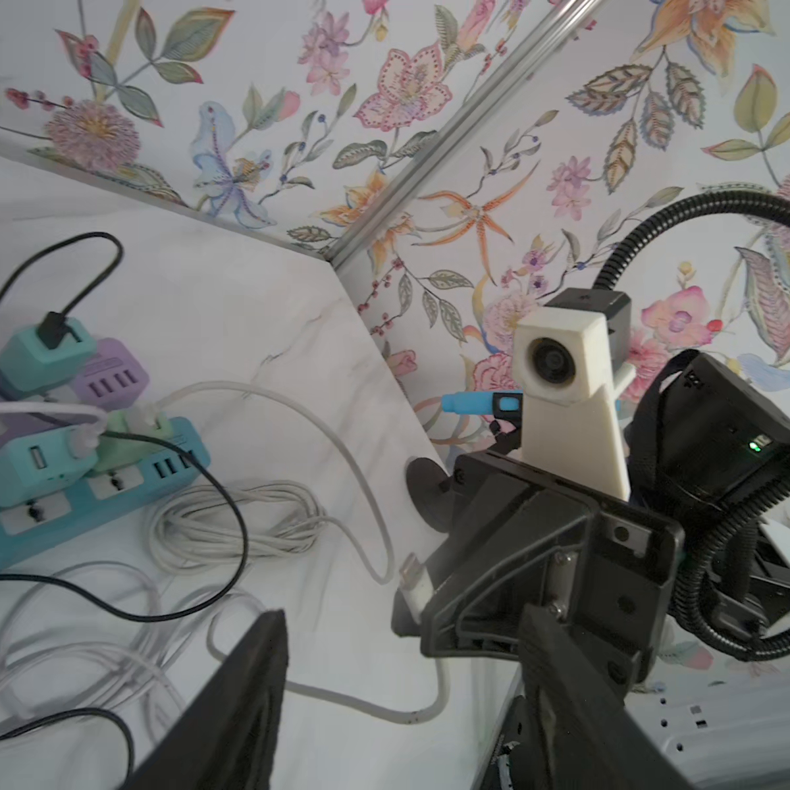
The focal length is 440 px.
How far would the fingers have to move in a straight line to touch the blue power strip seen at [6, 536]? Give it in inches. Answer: Roughly 10.7 inches
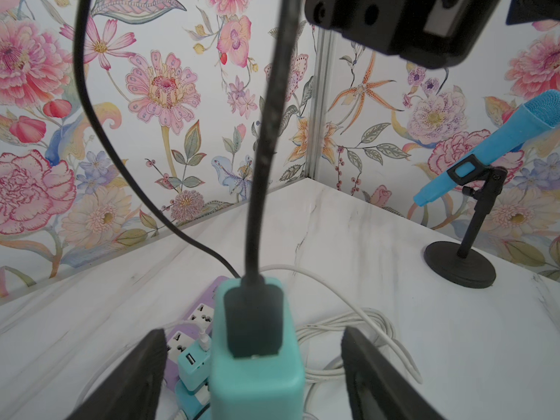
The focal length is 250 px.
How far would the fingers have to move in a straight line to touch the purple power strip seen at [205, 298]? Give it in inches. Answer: Roughly 13.4 inches
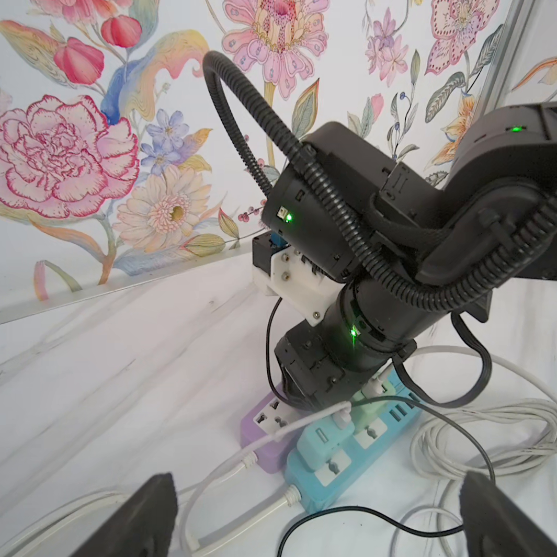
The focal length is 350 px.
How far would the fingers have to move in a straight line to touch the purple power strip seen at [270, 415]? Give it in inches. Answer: Roughly 9.9 inches
